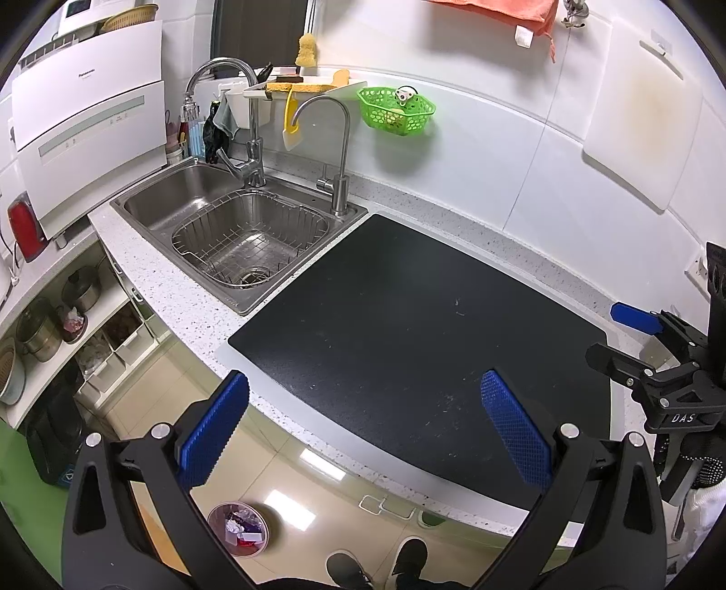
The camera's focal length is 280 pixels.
(1) how far is point (x=321, y=518) from point (x=564, y=248) in real life
A. 529.1 cm
B. 115.6 cm
C. 247.3 cm
D. 54.0 cm
Solution: B.
(2) I need the actual distance from point (x=191, y=154) to point (x=484, y=435), not the on-screen one.
A. 81.8 cm
B. 121.7 cm
Solution: B.
(3) does the camera sit more than 17 cm from point (x=484, y=84)
A. No
B. Yes
Solution: B.
(4) i need the depth for point (x=564, y=248)
A. 50.2 cm
B. 14.3 cm
C. 26.8 cm
D. 94.2 cm
Solution: A.
